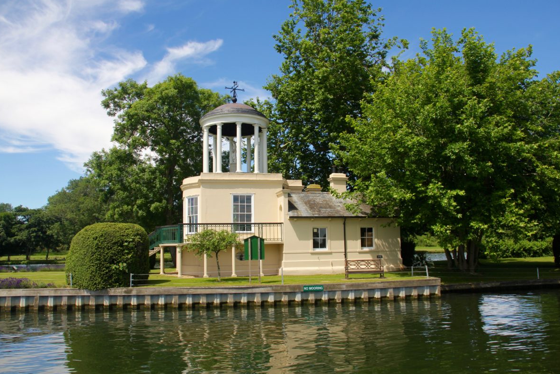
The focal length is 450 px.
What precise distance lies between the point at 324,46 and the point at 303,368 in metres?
31.9

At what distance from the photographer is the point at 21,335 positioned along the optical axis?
16.1m

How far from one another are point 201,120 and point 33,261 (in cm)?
4040

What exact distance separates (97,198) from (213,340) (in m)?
53.8

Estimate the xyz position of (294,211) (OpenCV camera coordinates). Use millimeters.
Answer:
(891, 1465, 27610)

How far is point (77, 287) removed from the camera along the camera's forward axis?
21335 millimetres

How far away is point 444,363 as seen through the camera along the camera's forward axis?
11.8 m

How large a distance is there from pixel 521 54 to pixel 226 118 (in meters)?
18.5

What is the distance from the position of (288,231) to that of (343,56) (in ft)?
55.0

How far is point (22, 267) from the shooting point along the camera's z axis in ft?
129

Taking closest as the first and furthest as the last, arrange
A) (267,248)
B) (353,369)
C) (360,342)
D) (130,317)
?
(353,369) → (360,342) → (130,317) → (267,248)

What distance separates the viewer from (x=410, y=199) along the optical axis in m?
24.4

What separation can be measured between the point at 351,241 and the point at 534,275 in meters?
11.7

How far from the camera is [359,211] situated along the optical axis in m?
27.4

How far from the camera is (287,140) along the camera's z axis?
41.0m

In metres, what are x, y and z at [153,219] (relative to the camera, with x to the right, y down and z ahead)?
(-11.35, 2.88, 40.71)

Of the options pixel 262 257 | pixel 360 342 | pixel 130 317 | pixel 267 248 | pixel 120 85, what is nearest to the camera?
pixel 360 342

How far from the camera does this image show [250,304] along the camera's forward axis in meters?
21.3

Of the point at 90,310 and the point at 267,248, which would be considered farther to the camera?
the point at 267,248

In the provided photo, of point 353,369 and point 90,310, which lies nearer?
point 353,369

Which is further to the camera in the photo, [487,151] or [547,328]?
[487,151]

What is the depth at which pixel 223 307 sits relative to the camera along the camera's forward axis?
21138 mm

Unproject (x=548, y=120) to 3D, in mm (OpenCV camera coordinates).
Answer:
(16141, -4014, 27328)
